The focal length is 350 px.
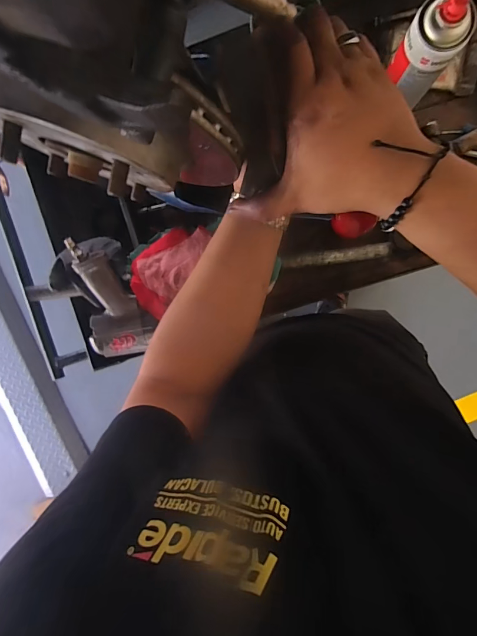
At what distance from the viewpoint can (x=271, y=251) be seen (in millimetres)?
381

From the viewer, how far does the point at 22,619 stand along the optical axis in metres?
0.248

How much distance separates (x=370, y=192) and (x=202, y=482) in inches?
9.08

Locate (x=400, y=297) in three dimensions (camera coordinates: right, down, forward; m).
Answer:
(0.601, -0.075, 1.303)

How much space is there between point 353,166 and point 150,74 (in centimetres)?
14.9

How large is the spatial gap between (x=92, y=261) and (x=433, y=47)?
51.2cm

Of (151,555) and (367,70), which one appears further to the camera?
(367,70)

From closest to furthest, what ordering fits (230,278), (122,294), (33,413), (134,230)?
1. (230,278)
2. (122,294)
3. (134,230)
4. (33,413)

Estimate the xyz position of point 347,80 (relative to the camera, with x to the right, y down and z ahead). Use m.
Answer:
(0.073, -0.159, 0.235)

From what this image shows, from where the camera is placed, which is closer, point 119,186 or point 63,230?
point 119,186

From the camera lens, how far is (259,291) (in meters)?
0.387

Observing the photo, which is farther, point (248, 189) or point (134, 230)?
point (134, 230)

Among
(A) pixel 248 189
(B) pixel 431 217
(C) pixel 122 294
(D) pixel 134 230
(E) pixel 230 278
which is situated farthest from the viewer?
(D) pixel 134 230

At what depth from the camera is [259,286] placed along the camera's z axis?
38.6cm

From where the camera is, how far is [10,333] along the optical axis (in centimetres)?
154.8

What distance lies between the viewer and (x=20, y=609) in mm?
249

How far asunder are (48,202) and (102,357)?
0.912 feet

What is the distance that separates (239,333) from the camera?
1.273ft

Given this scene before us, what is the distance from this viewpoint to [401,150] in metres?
0.235

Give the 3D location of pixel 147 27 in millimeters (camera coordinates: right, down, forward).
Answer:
(-37, -119, 144)

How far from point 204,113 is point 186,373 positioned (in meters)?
0.247

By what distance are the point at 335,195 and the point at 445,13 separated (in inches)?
11.93

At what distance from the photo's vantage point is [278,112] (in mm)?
249
